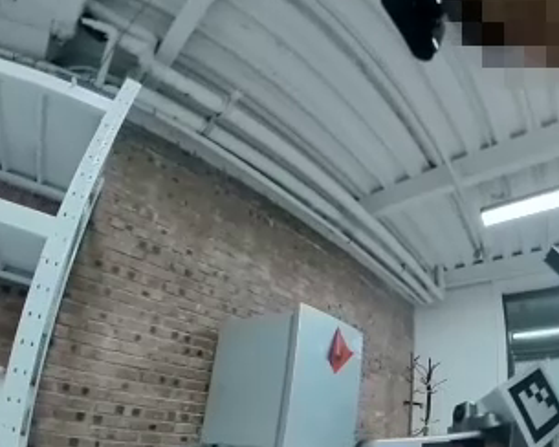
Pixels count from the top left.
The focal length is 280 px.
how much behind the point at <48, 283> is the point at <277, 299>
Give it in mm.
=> The point at <277, 299> is farther by 1431 mm.
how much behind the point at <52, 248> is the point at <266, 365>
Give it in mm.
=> The point at <266, 365> is farther by 543 mm.
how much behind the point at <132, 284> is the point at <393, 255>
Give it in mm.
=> The point at <393, 255> is farther by 1619 mm.
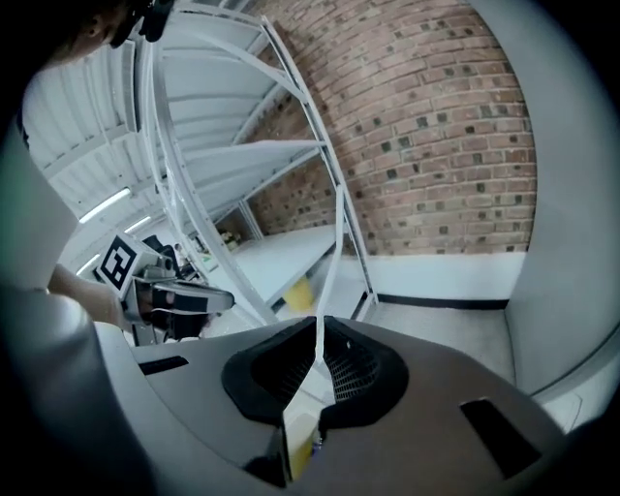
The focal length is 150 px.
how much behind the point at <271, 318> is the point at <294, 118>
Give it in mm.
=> The point at <294, 118> is farther by 316 mm.
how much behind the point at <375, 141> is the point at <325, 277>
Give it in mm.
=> The point at <325, 277> is farther by 563 mm.
